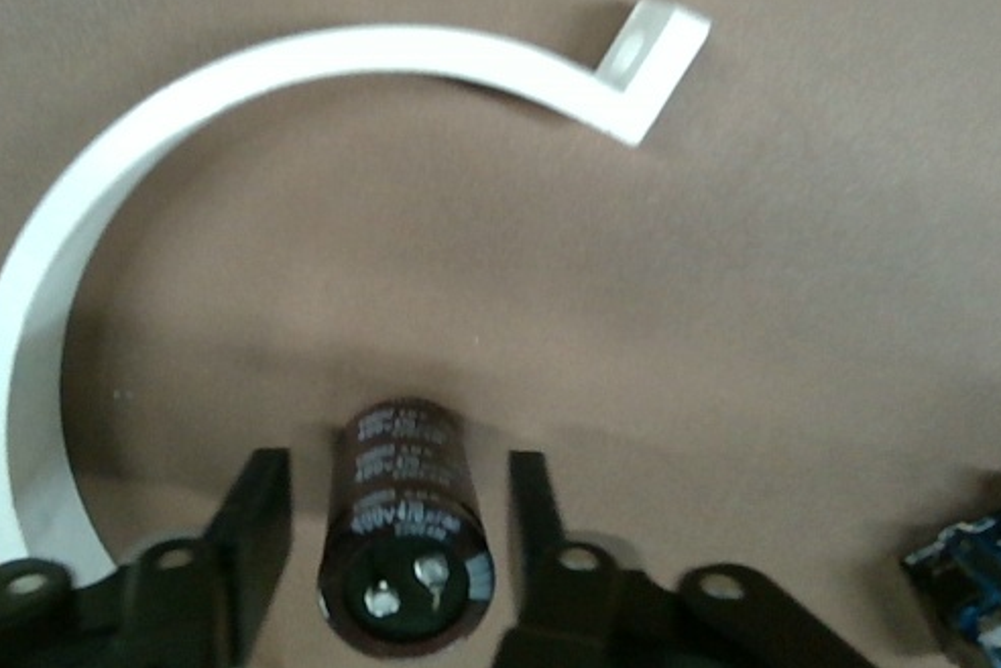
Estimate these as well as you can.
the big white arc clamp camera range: 13 centimeters
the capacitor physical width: 3 centimeters
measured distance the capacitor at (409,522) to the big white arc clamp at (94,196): 8 centimeters
